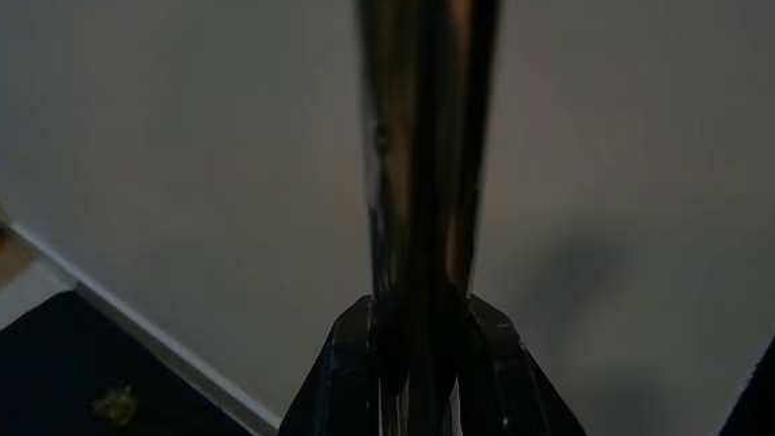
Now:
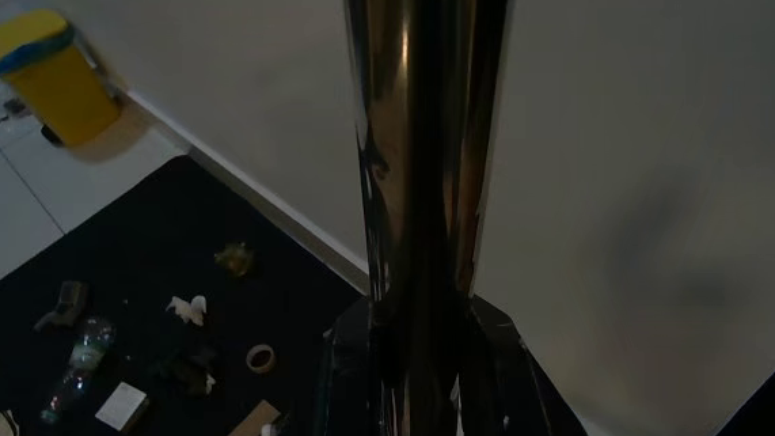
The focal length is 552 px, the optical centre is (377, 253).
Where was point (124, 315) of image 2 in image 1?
out of view
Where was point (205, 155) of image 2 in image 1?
[93, 292]
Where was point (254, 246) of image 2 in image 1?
[139, 392]
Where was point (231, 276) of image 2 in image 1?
[111, 427]
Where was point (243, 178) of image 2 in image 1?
[132, 317]
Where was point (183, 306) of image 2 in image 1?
out of view
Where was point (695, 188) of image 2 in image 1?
[574, 337]
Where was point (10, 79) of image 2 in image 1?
out of view
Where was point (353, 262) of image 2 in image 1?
[249, 408]
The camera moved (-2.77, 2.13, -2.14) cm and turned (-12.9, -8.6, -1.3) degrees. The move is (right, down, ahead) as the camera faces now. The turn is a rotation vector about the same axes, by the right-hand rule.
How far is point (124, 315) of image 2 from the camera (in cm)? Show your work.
Match in image 1: out of view, so can't triangulate
Depth: about 96.6 cm
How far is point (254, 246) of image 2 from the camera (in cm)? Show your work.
Match in image 1: (139, 392)
Lens distortion: small
With the camera's turn undone = (139, 392) rotated by (12.9, 8.6, 1.3) degrees = (236, 257)
Parallax in x = 236 - 254 = -18 px
Pixels from centre = 236 - 377 = -141 px
Depth = (focal length * move right - pixels from centre * move ahead) / parallax = (552 * (-2.77) - (-141) * (-2.14)) / (-18) = (-1529.04 - 301.74) / (-18) = -1830.78 / (-18) = 101.7 cm
